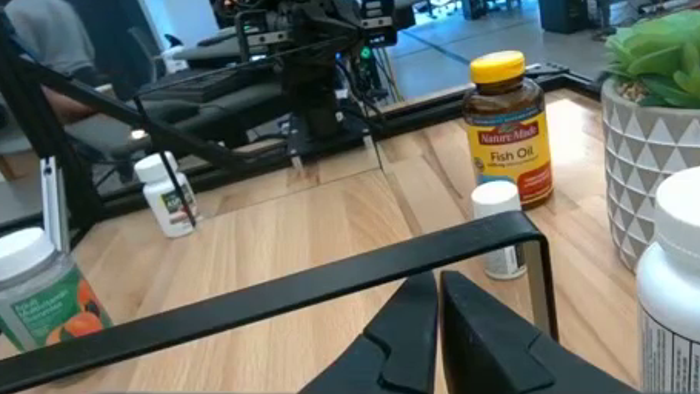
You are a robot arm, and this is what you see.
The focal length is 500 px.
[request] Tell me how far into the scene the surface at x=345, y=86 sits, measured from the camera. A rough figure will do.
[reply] 30 inches.
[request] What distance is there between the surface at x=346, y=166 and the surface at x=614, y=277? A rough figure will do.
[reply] 16 inches.
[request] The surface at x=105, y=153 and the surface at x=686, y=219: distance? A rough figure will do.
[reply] 30 inches.
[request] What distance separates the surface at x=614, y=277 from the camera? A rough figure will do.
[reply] 13 inches.
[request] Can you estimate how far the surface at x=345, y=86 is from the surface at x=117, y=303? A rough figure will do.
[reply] 17 inches.
